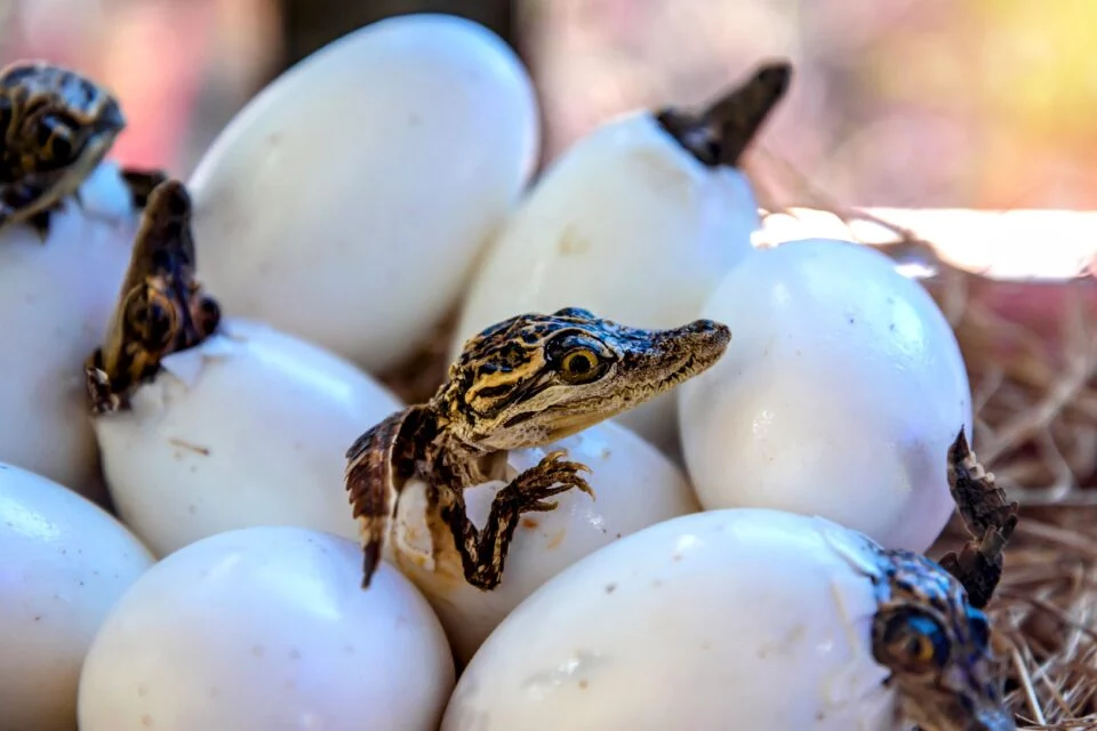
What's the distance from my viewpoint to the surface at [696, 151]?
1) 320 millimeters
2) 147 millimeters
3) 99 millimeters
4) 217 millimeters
1
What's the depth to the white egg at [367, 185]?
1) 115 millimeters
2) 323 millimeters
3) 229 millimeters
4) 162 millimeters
2
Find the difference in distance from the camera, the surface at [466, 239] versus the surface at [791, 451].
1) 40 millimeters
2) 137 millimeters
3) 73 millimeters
3
